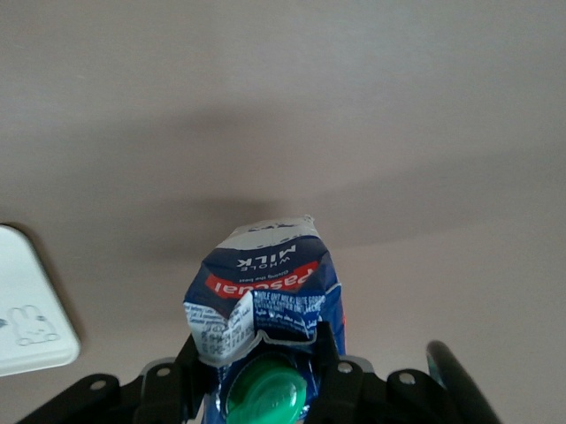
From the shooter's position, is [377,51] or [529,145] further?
[529,145]

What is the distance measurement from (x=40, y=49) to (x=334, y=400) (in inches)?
17.12

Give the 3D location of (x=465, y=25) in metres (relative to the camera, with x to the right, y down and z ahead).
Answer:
(0.186, -0.195, 0.350)

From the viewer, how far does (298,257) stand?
0.514 ft

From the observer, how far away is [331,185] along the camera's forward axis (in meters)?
0.411

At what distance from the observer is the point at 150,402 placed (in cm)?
9.5

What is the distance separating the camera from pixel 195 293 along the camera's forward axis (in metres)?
0.132

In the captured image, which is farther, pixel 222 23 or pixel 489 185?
pixel 489 185

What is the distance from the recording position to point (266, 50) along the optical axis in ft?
1.170

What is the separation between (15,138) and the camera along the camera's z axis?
15.16 inches

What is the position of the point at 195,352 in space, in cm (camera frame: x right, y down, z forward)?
(-3.5, 5.4, 13.1)

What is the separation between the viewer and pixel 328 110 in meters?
0.379

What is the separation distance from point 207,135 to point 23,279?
31.4cm

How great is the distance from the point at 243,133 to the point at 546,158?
0.357m

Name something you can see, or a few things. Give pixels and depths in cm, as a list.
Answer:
- milk (265, 296): 12.7 cm

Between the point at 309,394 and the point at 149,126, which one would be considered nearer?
the point at 309,394

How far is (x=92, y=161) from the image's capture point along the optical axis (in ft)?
1.299

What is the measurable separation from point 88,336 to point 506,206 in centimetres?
59.1
